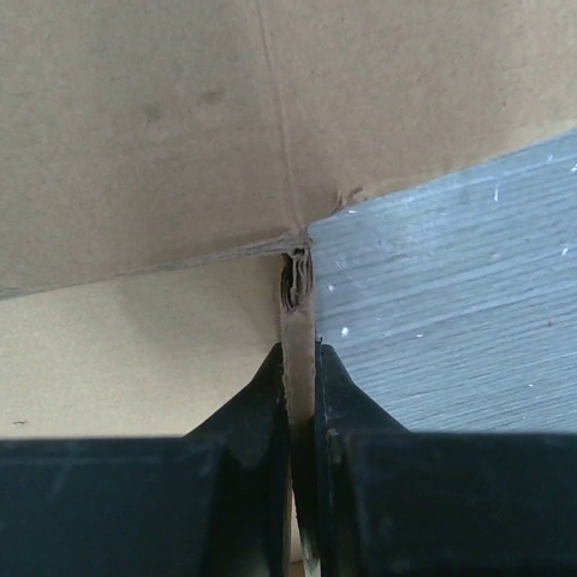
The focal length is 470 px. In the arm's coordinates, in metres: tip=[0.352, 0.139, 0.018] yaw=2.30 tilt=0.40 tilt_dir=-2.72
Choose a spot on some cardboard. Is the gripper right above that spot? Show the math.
Cardboard: at (113, 137)
Spot straight below the gripper: (299, 341)
Gap right in the picture ≈ -0.045 m
Gap up in the picture ≈ 0.067 m
Picture right, in the arm's axes = (cos(yaw), sin(yaw)) = (cos(2.30), sin(2.30)) = (-0.666, 0.746)
Picture up, in the arm's axes = (-sin(yaw), cos(yaw)) = (-0.746, -0.666)
Move = gap right × picture right + gap up × picture up = -0.045 × (-0.666, 0.746) + 0.067 × (-0.746, -0.666) = (-0.020, -0.078) m
Target = tip + move = (0.352, 0.139) + (-0.020, -0.078) = (0.332, 0.061) m
Length of the move = √((-0.020)² + (-0.078)²) = 0.081 m
Lined up (within 0.02 m)? 0.081 ≥ 0.02, so no
